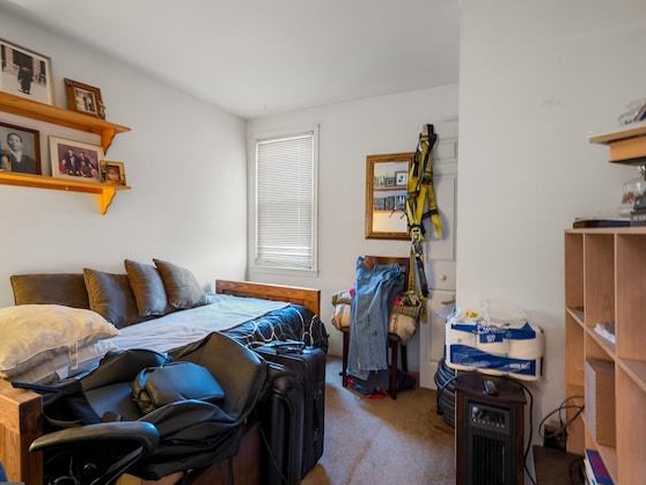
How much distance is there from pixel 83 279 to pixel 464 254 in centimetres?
249

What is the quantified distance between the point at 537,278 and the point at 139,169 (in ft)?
9.66

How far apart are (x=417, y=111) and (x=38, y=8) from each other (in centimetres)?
288

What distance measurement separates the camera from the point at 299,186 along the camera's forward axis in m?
3.66

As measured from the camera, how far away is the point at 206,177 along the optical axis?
3.38 meters

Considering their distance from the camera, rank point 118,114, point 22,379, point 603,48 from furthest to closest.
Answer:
point 118,114 > point 603,48 > point 22,379

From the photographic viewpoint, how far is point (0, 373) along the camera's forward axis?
1.13 m

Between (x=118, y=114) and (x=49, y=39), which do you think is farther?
(x=118, y=114)

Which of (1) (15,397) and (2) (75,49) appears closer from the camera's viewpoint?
(1) (15,397)

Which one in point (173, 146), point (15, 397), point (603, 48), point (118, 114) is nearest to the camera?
point (15, 397)

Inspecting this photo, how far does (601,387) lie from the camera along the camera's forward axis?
45.4 inches

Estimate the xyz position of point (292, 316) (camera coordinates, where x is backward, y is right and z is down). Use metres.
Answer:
(-2.64, -0.26, 0.59)

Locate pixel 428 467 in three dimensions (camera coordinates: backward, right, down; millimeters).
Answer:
(-1904, 587, 1257)

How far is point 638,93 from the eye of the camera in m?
1.49

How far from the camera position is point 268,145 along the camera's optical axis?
12.6 feet

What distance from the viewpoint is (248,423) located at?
1.38 metres

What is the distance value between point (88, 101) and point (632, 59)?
10.3ft

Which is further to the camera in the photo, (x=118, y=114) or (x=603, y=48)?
(x=118, y=114)

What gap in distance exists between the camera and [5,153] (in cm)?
183

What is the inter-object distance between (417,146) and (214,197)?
215 cm

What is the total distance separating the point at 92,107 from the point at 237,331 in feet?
6.31

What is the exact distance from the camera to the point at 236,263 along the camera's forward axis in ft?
12.6

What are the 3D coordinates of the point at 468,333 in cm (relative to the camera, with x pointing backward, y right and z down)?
(-163, 69, 44)
